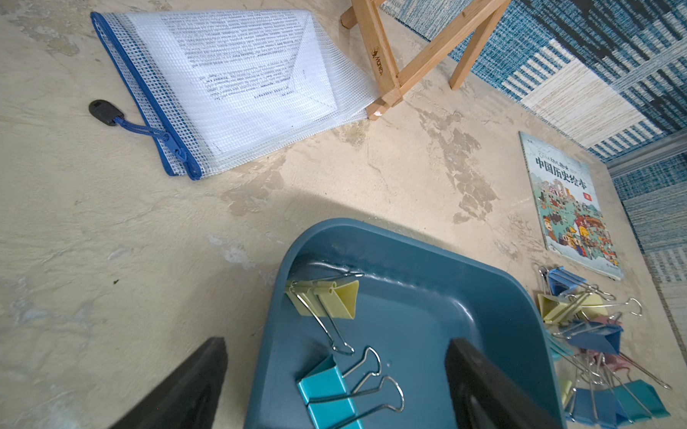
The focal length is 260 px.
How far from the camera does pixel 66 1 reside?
208 millimetres

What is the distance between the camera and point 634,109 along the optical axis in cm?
56.3

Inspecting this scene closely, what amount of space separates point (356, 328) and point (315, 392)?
5.5 centimetres

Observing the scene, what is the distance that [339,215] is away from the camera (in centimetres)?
25.5

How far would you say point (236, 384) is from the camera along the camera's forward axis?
0.566 feet

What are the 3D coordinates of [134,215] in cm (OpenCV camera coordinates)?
(-14.8, 0.0, 17.9)

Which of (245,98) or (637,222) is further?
(637,222)

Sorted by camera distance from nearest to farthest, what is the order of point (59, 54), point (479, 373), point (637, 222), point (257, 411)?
point (479, 373), point (257, 411), point (59, 54), point (637, 222)

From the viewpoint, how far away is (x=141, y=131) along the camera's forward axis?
193mm

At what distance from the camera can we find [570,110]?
23.02 inches

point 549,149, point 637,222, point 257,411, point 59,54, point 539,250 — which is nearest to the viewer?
point 257,411

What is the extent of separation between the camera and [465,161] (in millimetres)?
390

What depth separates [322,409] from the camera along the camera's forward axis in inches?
7.06

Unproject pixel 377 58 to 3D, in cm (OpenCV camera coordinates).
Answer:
(3.9, -16.8, 28.8)

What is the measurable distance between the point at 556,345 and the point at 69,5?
1.968 ft

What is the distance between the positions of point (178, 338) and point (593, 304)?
0.489 m

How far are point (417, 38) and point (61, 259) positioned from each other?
545 mm

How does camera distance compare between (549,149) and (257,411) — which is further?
(549,149)

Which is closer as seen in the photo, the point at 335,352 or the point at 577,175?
the point at 335,352

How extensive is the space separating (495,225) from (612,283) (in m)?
0.284

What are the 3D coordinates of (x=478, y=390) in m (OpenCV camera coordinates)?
(0.041, 0.050, 0.080)

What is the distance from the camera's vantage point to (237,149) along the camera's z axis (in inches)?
8.92

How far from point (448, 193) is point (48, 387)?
380mm
